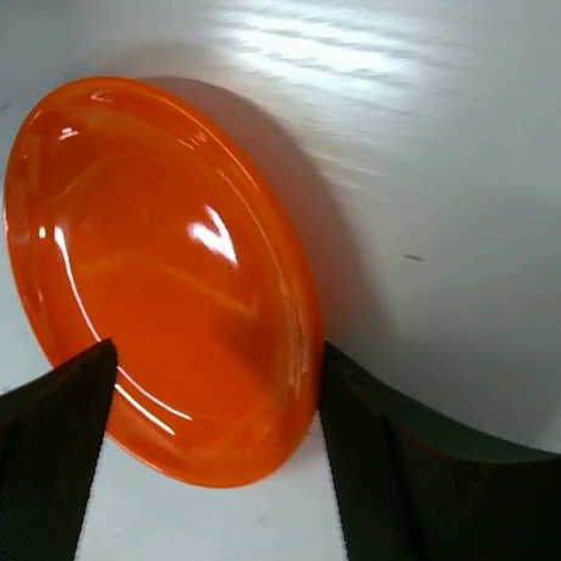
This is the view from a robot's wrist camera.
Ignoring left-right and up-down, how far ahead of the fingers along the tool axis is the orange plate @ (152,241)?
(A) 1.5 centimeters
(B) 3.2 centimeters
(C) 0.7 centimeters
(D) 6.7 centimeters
B

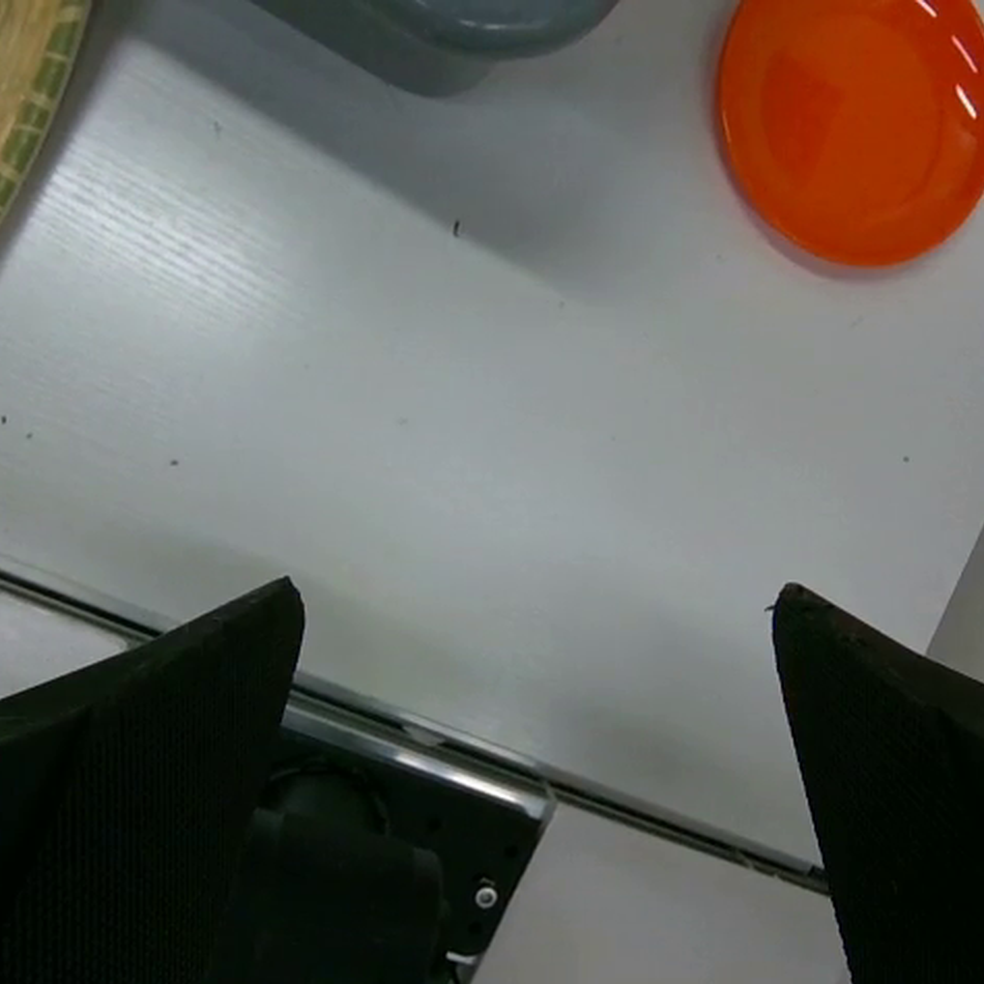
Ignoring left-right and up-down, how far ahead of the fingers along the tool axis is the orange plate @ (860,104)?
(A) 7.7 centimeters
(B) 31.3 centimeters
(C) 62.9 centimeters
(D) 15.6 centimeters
B

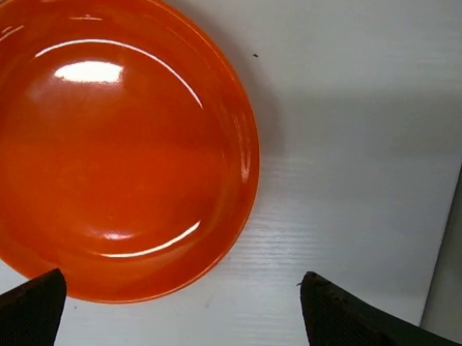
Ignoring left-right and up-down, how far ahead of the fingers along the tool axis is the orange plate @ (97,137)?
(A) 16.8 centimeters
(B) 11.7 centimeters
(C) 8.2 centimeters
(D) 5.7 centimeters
C

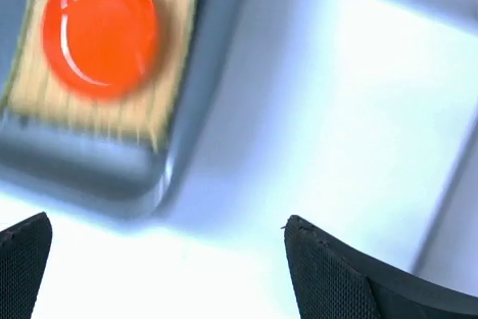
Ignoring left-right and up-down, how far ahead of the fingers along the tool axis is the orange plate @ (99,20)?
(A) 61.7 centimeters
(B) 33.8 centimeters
B

